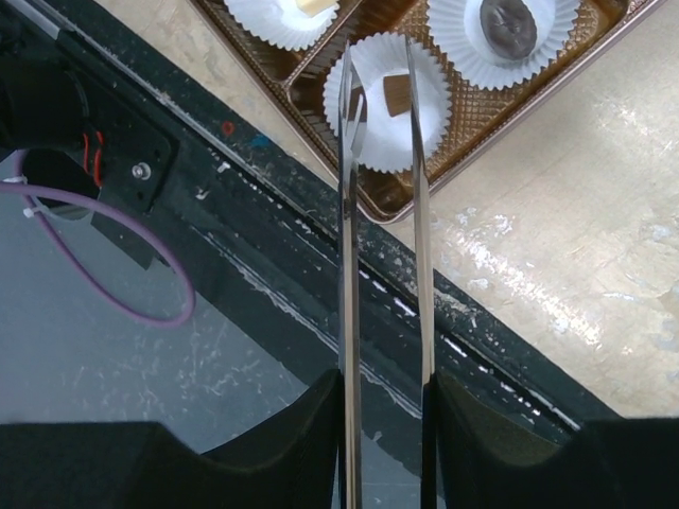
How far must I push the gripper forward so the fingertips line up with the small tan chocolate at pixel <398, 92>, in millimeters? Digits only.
177

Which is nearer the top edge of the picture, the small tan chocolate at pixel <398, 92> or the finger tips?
the small tan chocolate at pixel <398, 92>

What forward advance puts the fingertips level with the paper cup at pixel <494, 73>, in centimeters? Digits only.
16.0

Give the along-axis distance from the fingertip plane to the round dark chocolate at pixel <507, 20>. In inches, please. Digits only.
6.7

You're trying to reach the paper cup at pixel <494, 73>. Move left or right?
right

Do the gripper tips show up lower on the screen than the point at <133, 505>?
no

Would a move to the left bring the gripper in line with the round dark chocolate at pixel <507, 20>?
no

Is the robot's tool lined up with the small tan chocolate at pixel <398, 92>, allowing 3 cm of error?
yes

